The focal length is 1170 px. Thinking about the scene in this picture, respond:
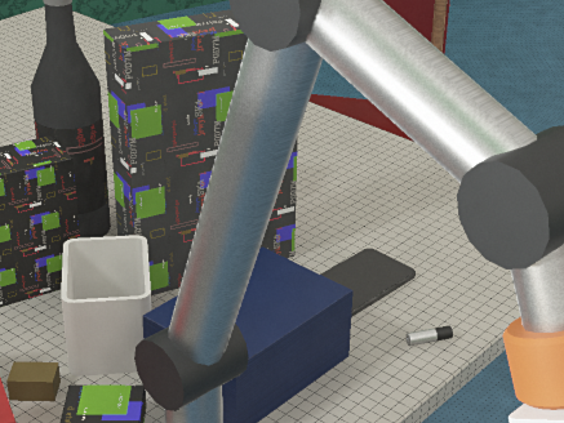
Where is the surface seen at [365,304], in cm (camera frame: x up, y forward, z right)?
(-10.4, 128.8, 9.3)

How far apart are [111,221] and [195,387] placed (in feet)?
1.937

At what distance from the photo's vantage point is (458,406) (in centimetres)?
254.3

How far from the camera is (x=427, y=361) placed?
3.969 ft

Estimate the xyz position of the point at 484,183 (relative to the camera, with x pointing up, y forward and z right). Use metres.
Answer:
(0.015, 0.600, 0.105)

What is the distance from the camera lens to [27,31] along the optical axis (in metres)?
1.967

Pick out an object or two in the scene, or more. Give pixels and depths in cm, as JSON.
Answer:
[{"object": "battery", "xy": [429, 335], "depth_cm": 123.0}]

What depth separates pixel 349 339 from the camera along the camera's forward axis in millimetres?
1203

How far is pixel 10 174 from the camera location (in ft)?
4.001

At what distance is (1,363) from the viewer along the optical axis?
3.938 feet

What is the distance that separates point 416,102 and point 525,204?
0.086m

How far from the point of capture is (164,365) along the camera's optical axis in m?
0.888

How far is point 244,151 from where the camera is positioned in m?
0.741
